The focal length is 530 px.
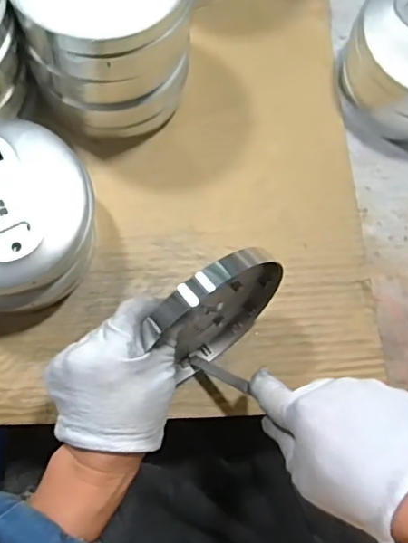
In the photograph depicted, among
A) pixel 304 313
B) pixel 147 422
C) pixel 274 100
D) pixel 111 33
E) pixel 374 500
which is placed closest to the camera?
pixel 374 500

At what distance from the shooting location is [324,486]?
0.302 m

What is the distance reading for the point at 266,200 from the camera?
481 mm

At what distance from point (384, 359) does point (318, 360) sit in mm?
55

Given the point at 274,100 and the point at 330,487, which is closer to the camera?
the point at 330,487

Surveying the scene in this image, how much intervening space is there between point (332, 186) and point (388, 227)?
0.061m

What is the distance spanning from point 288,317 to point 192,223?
0.116 meters

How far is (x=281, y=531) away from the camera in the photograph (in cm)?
46.0

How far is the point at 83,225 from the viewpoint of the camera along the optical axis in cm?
38.9

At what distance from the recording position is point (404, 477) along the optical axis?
0.280 m

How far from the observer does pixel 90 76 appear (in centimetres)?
41.3

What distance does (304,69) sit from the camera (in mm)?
525

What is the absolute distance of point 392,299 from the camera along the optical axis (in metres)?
0.483

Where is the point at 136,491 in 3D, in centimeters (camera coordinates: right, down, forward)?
(-6.1, 19.8, 46.2)

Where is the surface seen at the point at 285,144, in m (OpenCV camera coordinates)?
(0.072, -0.116, 0.503)

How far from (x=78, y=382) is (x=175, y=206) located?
212 millimetres

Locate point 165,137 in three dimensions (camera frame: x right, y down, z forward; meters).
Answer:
(-0.037, -0.124, 0.493)

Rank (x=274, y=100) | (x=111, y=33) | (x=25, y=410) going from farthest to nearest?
(x=274, y=100) > (x=25, y=410) > (x=111, y=33)

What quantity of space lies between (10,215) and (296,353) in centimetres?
25.5

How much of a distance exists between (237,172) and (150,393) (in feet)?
0.794

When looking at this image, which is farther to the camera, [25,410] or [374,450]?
[25,410]

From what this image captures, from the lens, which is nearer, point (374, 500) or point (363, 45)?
point (374, 500)

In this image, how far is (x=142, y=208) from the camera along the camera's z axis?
0.471 m
